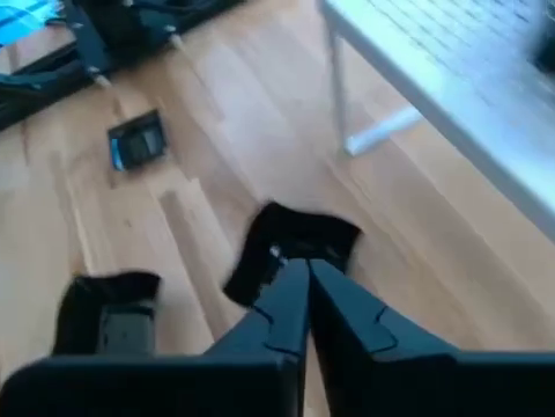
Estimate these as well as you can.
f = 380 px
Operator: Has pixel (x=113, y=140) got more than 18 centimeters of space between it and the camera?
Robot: Yes
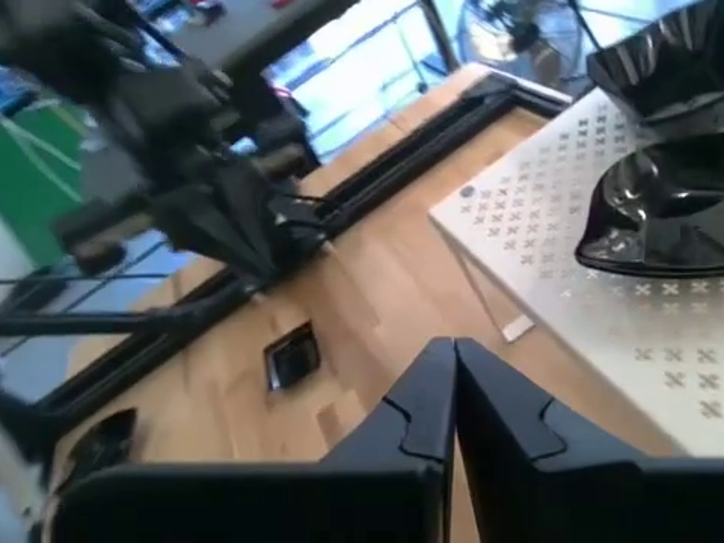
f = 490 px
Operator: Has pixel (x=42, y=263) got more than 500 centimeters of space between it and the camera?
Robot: No
